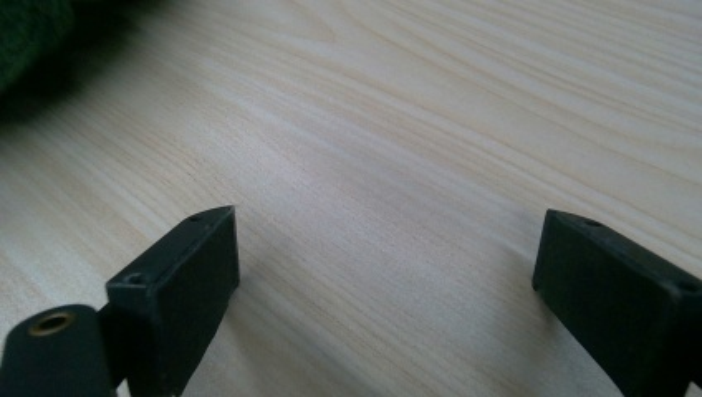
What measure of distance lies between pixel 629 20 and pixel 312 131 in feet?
0.487

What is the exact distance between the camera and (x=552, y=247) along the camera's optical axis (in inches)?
3.25

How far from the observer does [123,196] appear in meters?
0.114

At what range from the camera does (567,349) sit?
0.093 metres

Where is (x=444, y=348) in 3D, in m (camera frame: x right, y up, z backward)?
(0.025, -0.039, -0.093)

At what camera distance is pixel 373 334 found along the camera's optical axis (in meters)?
0.095

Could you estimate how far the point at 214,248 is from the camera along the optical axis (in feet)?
0.240

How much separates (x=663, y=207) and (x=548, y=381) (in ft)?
0.225

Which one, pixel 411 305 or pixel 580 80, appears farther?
pixel 580 80

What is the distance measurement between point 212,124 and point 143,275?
8.2 centimetres

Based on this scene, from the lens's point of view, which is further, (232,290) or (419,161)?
(419,161)

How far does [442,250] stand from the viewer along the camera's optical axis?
0.348ft

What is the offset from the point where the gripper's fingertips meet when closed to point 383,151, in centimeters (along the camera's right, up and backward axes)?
(0.2, 2.3, -1.0)

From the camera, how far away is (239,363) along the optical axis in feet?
0.300

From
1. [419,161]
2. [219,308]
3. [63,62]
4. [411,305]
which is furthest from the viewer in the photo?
[63,62]

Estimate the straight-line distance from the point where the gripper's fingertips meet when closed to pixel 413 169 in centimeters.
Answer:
2.1

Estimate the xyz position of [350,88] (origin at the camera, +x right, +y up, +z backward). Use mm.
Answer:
(0, 42, -137)

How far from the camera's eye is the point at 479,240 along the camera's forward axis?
10.8 centimetres

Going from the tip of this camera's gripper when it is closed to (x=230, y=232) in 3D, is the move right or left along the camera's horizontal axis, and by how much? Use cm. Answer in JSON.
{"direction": "left", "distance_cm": 3.6}

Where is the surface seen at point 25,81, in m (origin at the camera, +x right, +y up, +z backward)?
(-0.126, 0.045, -0.138)

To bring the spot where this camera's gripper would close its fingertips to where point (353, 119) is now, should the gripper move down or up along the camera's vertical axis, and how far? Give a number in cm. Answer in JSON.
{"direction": "up", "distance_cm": 3.5}

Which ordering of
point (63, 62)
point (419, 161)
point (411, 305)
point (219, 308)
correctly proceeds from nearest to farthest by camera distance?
point (219, 308) → point (411, 305) → point (419, 161) → point (63, 62)

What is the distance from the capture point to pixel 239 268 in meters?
0.101

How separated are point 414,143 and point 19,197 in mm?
129

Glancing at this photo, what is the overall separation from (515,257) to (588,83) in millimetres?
82

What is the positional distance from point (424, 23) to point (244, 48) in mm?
77

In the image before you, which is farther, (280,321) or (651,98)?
(651,98)
